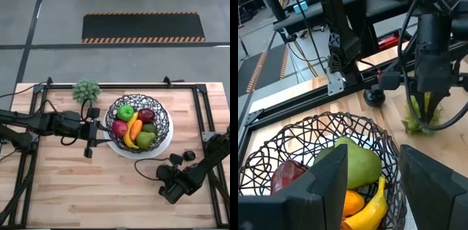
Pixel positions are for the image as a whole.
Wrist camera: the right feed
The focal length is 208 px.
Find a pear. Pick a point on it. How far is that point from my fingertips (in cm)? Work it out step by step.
Where the fingertips would meet: at (374, 153), depth ~ 11.0 cm
Pear: at (355, 160), depth ~ 32.8 cm
Forward = object depth - fingertip depth = 32.8 - 11.0 = 21.8 cm
Right of the fingertips ~ -1.0 cm
Down from the fingertips ~ 5.0 cm
Total distance = sqrt(forward**2 + right**2 + down**2) = sqrt(21.8**2 + (-1.0)**2 + 5.0**2) = 22.4 cm
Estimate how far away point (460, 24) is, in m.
0.296
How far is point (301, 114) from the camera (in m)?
0.623
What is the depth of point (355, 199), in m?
0.318
